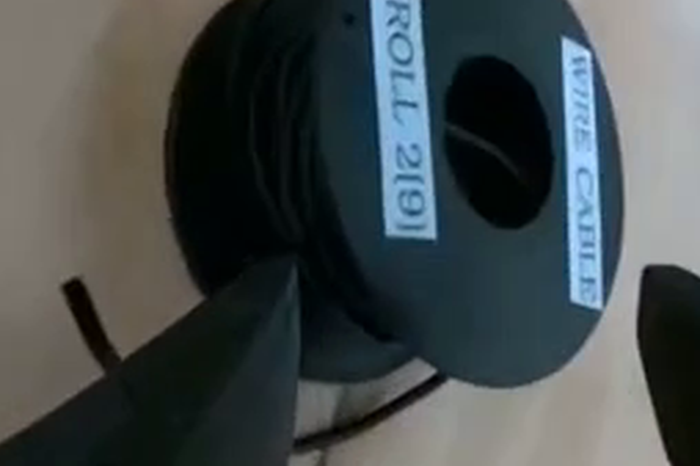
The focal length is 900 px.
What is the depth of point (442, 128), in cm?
11.6
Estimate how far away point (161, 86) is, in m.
0.126
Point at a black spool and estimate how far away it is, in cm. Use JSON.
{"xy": [450, 293], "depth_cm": 11.2}
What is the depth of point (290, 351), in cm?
9.6
